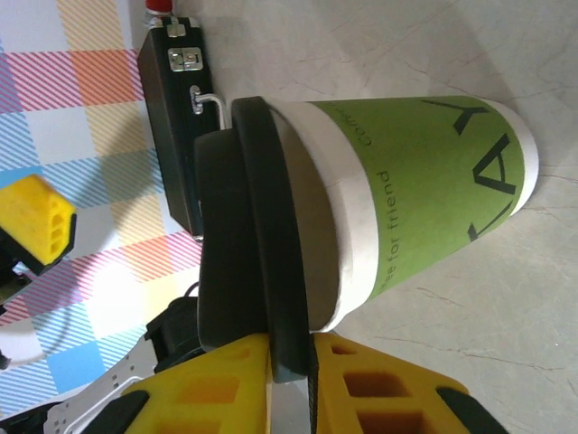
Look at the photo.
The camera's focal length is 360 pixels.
If you measured from the camera, how much farther would the surface at (190,272) be than the surface at (203,394) in centimeters? About 69.5 cm further away.
How far does the surface at (190,272) sit from the surface at (454,272) in centimeters? My estimate is 64.6 cm.
The surface at (126,316) closer than the surface at (454,272)? No
Compared with the surface at (15,388), is the surface at (359,154) closer to the camera? Yes
Give the 3D distance separating the surface at (417,184) and the surface at (126,316). Measure in centimeters. 74.2 cm
I need the actual distance from the surface at (359,154) to the surface at (15,388), not the on-screen one. Measure in centimeters. roughly 81.3 cm
